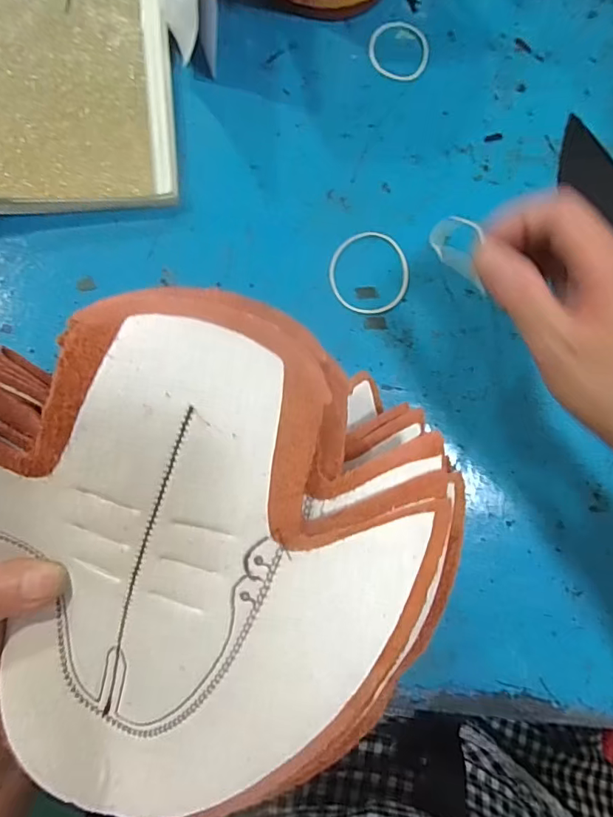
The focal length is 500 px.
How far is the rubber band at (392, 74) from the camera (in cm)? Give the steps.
Edges: (367, 52), (429, 52)
True span ≈ 4.2 cm
Span in the image = 429 − 367 = 62 px
Depth = focal length × true span ÷ span in the image = 500 × 4.2 ÷ 62 = 33.9 cm
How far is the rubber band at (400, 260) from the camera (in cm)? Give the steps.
Edges: (368, 231), (368, 316)
True span ≈ 5.4 cm
Span in the image = 316 − 231 = 85 px
Depth = focal length × true span ÷ span in the image = 500 × 5.4 ÷ 85 = 31.8 cm
